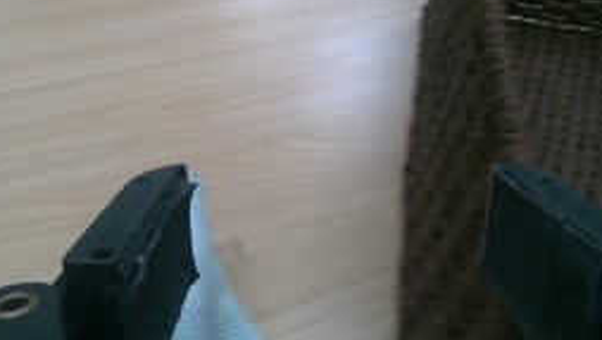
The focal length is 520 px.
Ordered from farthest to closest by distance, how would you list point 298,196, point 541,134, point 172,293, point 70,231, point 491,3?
point 541,134 > point 298,196 > point 70,231 > point 491,3 > point 172,293

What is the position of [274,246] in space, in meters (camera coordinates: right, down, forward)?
(-0.014, 0.039, 0.265)

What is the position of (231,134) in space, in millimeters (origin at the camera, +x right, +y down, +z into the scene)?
(-43, -22, 319)

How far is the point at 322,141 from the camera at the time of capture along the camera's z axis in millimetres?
322

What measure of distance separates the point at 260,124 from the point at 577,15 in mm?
281

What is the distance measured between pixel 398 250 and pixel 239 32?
0.718 feet

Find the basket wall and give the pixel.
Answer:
[448,181]

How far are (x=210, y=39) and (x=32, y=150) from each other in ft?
0.511

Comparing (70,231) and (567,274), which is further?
(70,231)

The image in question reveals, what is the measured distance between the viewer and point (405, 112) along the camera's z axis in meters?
0.350

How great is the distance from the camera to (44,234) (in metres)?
0.256

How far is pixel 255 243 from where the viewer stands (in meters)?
0.265

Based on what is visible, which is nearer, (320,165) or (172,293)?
(172,293)

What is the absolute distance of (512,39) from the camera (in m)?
0.406

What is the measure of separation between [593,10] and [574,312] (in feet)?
1.378

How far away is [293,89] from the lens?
1.167 feet

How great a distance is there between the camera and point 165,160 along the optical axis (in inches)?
11.76

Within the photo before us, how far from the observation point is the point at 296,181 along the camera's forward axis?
297 millimetres
